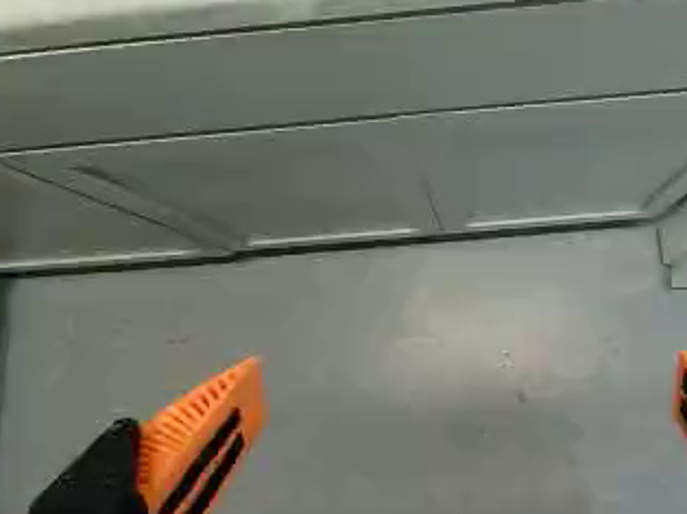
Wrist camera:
Tell me how far into the scene pixel (92, 308) sits, measured from the camera. In centimeters, please. Round it. -> 129 cm
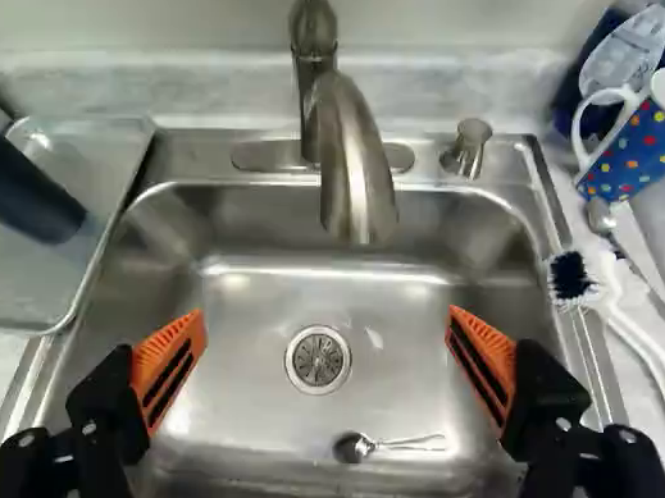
Tell me how far into the scene pixel (654, 64) sits, measured from the camera. In centimeters, please. Round it. -> 31 cm
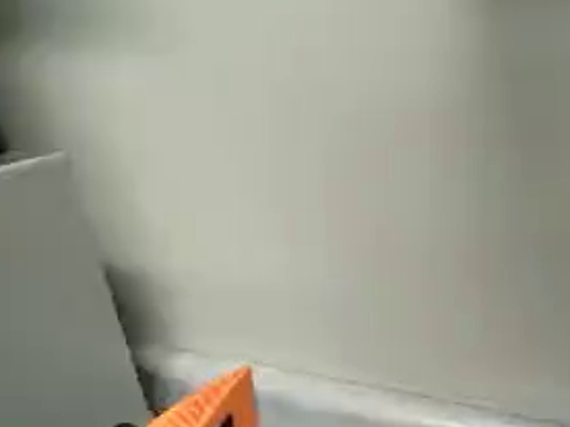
Tell me how far into the scene pixel (527, 13) sits, measured from the camera. In centimeters, please. Round it. -> 29 cm
